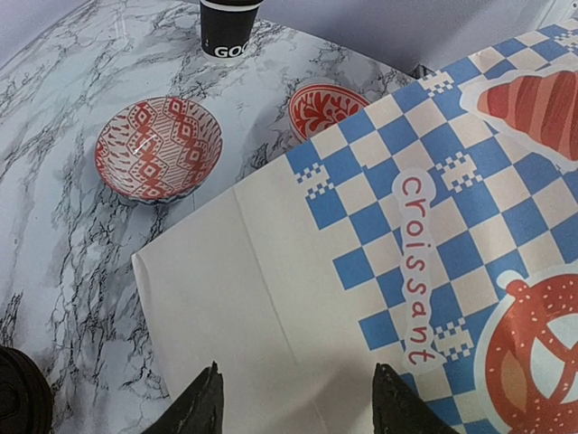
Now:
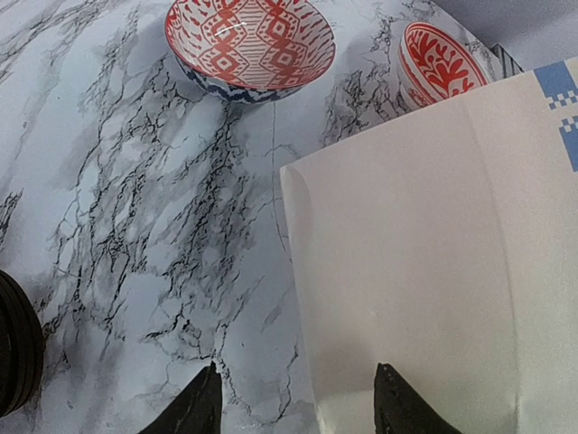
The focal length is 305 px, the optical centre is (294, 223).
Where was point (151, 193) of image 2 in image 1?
[112, 282]
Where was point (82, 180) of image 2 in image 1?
[63, 279]
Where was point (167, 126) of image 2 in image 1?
[116, 229]
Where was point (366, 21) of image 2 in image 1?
[272, 92]
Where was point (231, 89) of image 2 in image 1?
[146, 200]
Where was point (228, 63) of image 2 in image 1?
[152, 170]
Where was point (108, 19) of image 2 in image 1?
[62, 145]
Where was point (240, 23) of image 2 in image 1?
[157, 134]
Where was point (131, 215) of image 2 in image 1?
[100, 300]
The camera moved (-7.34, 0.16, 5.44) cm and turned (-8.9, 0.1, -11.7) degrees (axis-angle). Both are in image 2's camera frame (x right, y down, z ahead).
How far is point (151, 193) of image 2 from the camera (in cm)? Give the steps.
Match in image 1: (112, 282)
Lens distortion: too large to triangulate
Depth ≈ 18.2 cm
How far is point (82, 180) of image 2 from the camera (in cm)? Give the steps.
Match in image 1: (63, 279)
Lens distortion: too large to triangulate
Depth ≈ 16.8 cm
